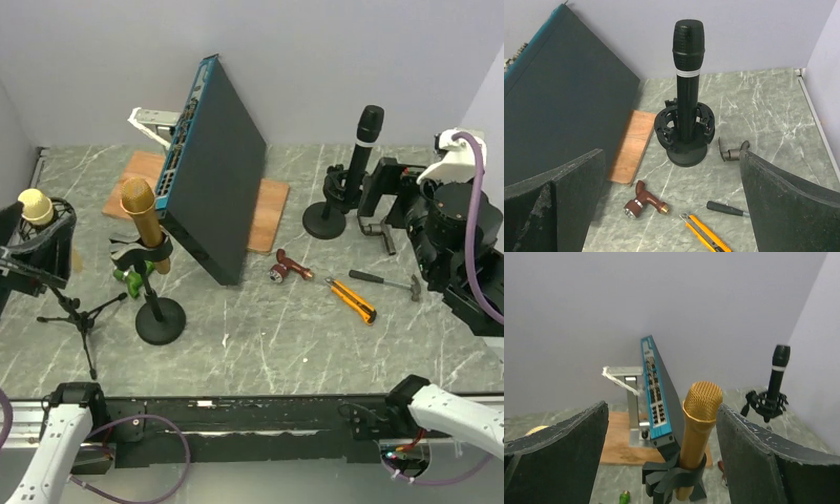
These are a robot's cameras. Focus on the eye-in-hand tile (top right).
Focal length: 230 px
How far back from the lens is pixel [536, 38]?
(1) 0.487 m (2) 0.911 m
1
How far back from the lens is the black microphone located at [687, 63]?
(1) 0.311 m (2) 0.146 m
1
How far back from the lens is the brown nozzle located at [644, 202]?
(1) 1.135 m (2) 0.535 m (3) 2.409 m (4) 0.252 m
2
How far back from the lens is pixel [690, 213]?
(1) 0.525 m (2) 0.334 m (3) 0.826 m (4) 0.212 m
1
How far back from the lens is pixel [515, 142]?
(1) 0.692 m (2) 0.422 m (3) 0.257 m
2
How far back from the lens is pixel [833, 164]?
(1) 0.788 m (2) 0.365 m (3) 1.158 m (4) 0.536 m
4
